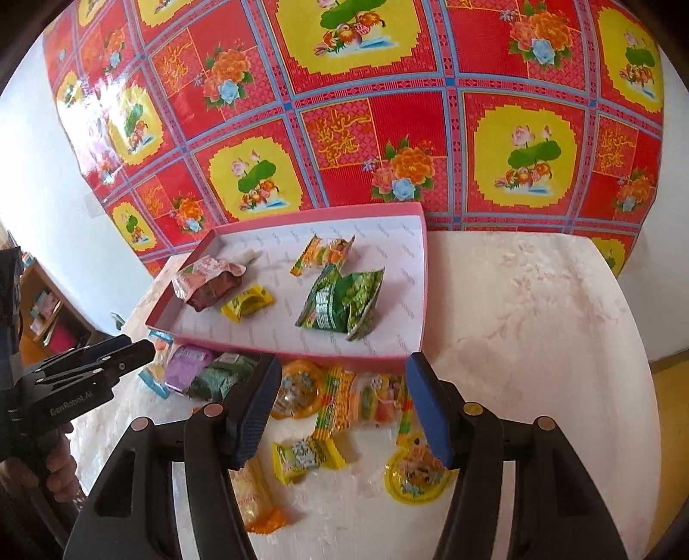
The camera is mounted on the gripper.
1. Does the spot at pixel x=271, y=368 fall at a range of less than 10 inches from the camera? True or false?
true
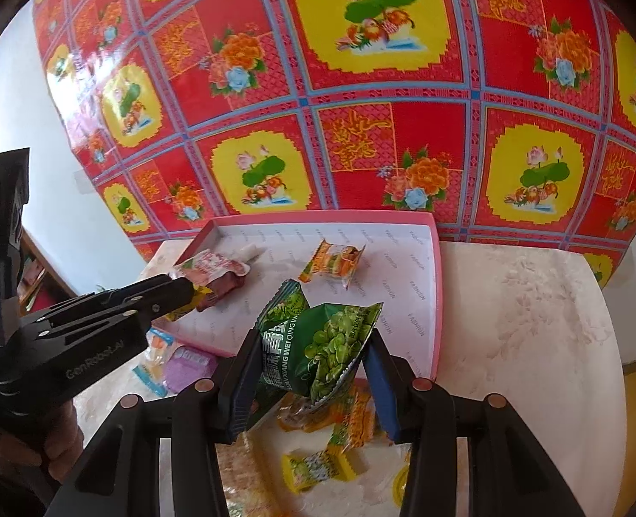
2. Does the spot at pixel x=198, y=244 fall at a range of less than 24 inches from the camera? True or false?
true
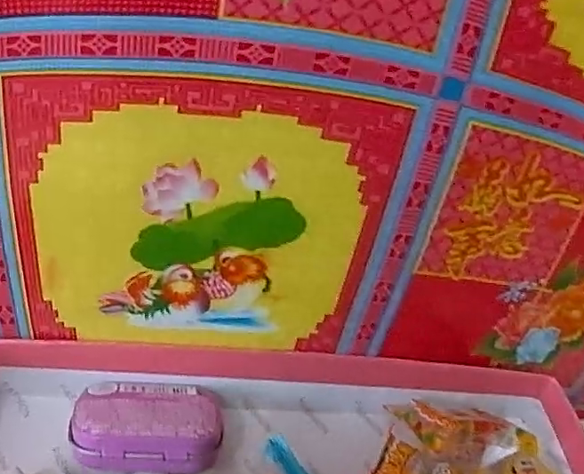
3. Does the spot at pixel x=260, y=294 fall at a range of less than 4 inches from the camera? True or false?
false
